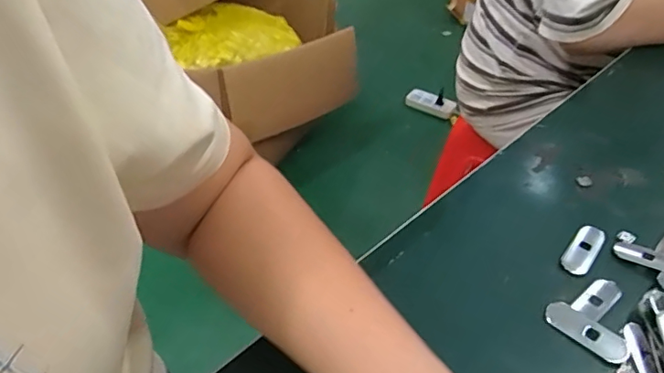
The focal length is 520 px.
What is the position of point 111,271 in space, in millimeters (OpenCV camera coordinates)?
(-95, 37, 225)

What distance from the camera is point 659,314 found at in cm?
32.3

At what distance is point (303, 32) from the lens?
1.488 meters

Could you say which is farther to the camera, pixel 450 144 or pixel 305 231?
pixel 450 144

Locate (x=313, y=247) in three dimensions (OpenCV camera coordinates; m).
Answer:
(-0.011, 0.034, 0.293)

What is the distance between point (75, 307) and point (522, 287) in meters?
0.278

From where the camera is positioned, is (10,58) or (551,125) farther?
(551,125)

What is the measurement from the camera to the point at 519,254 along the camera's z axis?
0.376 metres

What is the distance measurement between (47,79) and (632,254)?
379mm

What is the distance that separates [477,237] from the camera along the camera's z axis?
0.391 m

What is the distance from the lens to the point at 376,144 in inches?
59.55

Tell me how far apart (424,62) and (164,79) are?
1657mm

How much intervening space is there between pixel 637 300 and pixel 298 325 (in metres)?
0.227

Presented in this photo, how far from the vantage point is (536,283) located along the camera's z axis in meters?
0.358

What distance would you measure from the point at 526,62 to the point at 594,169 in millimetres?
397

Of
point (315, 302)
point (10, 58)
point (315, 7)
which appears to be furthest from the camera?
point (315, 7)

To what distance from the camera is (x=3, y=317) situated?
0.586 ft

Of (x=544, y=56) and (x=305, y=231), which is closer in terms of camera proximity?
(x=305, y=231)

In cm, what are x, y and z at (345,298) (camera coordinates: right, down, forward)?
(0.7, 5.6, 25.8)

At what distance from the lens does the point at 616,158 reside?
1.480 feet

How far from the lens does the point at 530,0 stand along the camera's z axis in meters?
0.739

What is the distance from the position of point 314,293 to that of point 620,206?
0.284 metres

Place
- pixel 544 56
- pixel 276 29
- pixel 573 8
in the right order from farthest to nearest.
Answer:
1. pixel 276 29
2. pixel 544 56
3. pixel 573 8
